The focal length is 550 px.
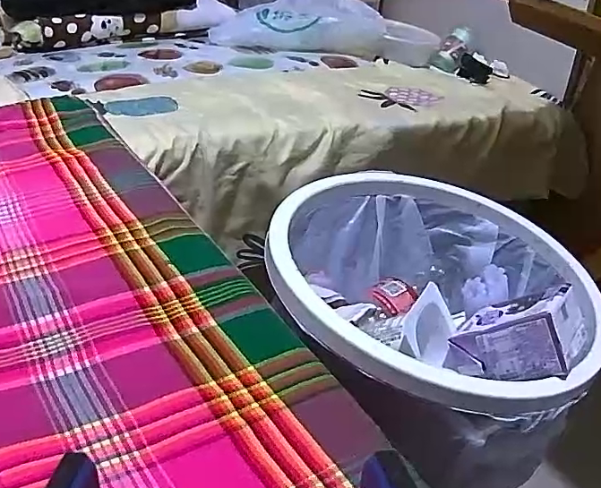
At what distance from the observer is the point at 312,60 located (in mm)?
1096

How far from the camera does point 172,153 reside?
0.651 meters

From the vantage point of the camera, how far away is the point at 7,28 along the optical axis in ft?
3.313

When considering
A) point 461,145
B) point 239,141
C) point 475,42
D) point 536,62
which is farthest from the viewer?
point 475,42

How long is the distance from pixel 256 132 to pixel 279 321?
0.479 meters

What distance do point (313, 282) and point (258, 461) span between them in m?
0.210

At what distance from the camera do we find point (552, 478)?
82.7 cm

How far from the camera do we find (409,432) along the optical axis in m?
0.275

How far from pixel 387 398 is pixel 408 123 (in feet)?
2.159

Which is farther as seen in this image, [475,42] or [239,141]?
[475,42]

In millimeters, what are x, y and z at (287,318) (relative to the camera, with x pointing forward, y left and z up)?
(297, 7, -40)

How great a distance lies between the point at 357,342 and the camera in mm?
271

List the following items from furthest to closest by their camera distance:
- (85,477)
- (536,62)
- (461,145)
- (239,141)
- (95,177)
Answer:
(536,62)
(461,145)
(239,141)
(95,177)
(85,477)

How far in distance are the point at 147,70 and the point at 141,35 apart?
0.282m

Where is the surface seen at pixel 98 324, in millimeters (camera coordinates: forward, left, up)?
(259, 100, -39)

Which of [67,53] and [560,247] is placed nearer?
[560,247]

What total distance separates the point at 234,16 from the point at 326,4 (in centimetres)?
20.9

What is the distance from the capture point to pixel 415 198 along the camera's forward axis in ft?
1.497

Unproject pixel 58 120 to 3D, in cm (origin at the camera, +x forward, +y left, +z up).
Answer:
(46.7, 21.8, 12.0)

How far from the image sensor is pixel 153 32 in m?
1.118

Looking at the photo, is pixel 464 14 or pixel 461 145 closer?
pixel 461 145

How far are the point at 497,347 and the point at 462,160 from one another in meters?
0.692

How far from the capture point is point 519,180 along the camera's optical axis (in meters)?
1.033
